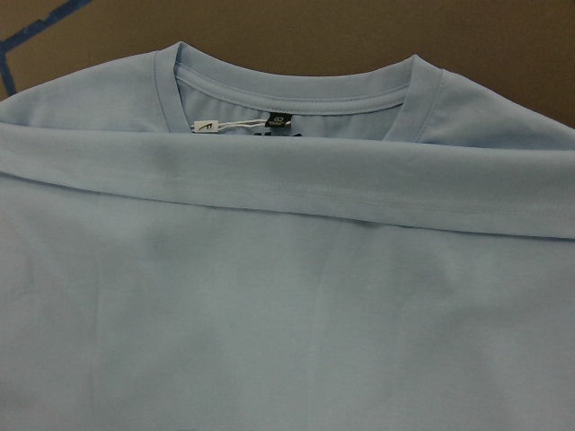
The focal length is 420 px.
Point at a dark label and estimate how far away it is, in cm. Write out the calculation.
Position in the image: (278, 121)
Edges: (267, 120), (290, 120)
Size in pixels = 290 - 267 = 23 px
Actual size ≈ 1.6 cm
Distance from the camera = focal length · actual size / size in pixels = 420 · 1.6 / 23 = 29.2 cm
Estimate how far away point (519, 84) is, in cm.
24.0
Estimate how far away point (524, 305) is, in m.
0.24
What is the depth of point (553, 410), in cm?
24.3
